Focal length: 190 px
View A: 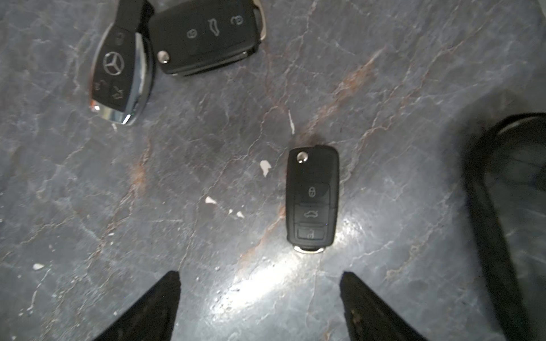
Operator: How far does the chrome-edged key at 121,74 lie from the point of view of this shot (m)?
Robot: 0.117 m
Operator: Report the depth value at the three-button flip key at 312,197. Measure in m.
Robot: 0.119 m
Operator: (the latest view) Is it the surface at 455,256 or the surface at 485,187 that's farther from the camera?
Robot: the surface at 455,256
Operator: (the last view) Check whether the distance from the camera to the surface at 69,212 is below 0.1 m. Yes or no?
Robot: no
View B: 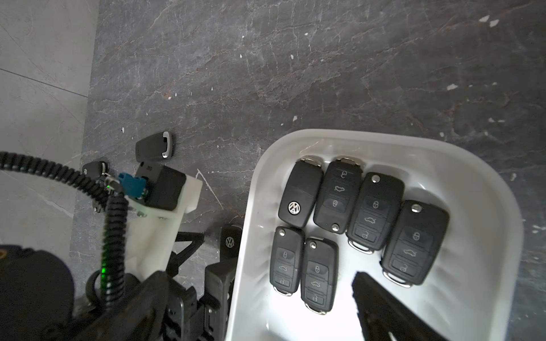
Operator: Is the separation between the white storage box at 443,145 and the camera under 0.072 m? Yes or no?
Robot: no
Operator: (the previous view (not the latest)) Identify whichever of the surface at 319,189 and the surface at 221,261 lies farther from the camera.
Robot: the surface at 221,261
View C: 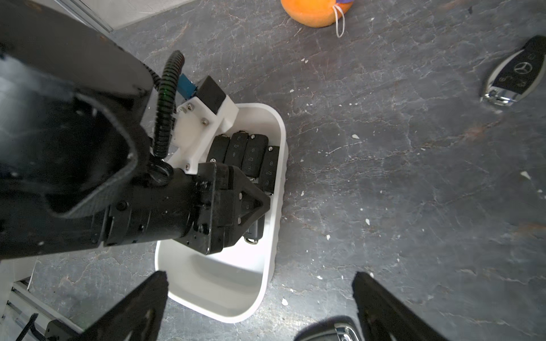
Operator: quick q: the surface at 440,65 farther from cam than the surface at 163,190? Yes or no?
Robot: yes
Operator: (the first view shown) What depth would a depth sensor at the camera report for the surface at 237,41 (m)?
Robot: 0.112 m
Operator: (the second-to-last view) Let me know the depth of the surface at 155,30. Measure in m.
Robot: 0.332 m
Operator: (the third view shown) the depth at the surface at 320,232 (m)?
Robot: 0.251 m
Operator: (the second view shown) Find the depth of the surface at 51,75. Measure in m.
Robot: 0.416 m
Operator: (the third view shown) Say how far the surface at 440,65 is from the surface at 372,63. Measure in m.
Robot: 0.078 m
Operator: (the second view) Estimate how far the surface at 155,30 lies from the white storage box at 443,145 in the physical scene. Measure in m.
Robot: 0.424 m
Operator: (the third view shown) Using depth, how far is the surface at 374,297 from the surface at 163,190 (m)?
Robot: 0.140 m
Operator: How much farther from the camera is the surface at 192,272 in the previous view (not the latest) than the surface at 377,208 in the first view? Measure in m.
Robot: 0.142 m
